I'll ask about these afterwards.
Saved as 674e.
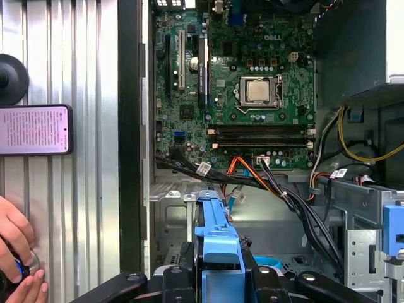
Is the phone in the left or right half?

left

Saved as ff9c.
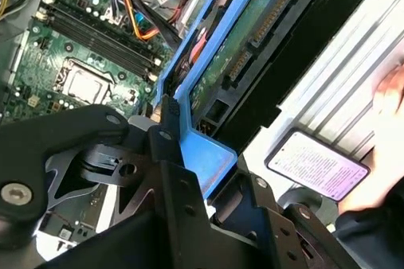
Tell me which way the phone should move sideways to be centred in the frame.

left

